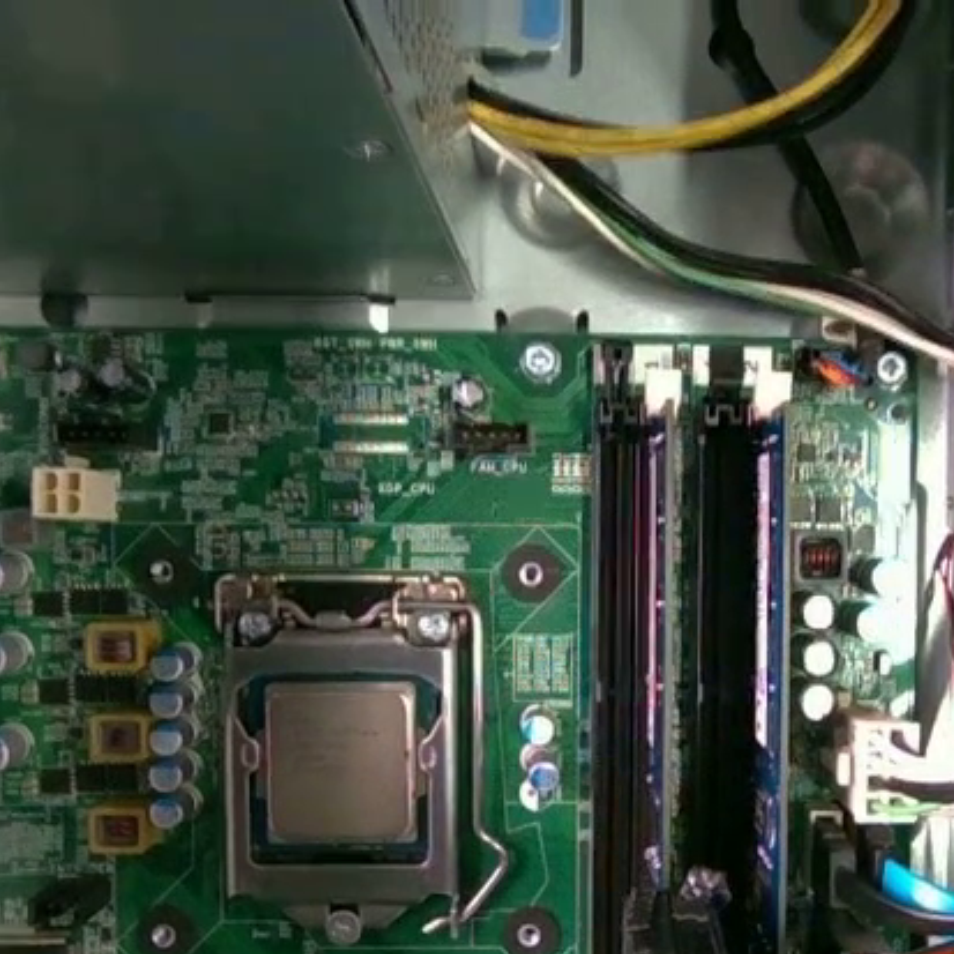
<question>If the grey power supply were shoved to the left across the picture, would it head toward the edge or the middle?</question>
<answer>the edge</answer>
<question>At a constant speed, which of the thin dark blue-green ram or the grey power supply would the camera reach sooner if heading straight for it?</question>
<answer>the grey power supply</answer>
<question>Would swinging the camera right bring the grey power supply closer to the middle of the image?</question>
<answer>no</answer>
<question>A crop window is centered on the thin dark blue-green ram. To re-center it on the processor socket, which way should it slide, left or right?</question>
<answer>left</answer>
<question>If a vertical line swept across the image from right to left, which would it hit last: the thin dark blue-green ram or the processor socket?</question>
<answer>the processor socket</answer>
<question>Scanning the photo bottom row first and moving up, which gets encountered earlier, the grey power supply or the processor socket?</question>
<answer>the processor socket</answer>
